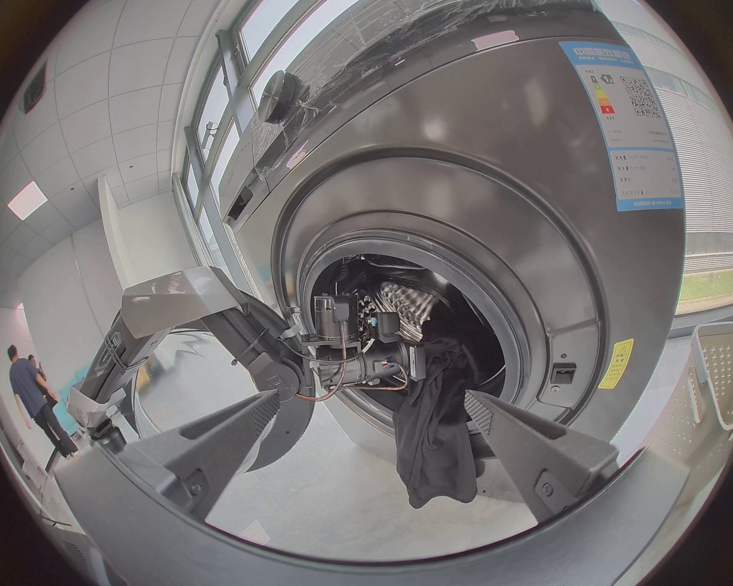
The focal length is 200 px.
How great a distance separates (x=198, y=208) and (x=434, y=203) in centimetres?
375.6

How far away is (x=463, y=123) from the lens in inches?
3.60

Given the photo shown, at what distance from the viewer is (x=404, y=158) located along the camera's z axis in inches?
5.02

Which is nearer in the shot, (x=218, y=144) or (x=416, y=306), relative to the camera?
(x=416, y=306)

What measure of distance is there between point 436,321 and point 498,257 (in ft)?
1.275

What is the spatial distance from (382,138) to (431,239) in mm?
87

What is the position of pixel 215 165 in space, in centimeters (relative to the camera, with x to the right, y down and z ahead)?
(-170.6, -144.0, 165.0)

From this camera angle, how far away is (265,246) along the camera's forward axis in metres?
0.291

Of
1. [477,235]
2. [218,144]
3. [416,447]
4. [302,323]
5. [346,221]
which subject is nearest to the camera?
[477,235]

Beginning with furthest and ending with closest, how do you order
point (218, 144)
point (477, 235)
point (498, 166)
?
point (218, 144) > point (477, 235) > point (498, 166)

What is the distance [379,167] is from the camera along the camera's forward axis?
0.144 m

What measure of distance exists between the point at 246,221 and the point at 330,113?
9.52 inches

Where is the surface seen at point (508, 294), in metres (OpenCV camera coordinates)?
(0.109, 0.001, 0.134)

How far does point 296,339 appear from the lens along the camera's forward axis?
354 mm

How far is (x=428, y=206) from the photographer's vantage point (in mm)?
141

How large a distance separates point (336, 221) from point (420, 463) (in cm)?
37.4

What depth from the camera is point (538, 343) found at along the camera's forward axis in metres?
0.131

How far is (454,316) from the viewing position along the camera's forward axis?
0.483 m

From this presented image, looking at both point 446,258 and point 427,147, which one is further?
point 446,258

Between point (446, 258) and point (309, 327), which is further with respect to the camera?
point (309, 327)

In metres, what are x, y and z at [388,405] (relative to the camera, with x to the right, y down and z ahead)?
(0.039, 0.207, 0.332)

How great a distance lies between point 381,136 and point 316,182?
0.283ft

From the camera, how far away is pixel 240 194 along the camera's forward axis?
0.836 ft
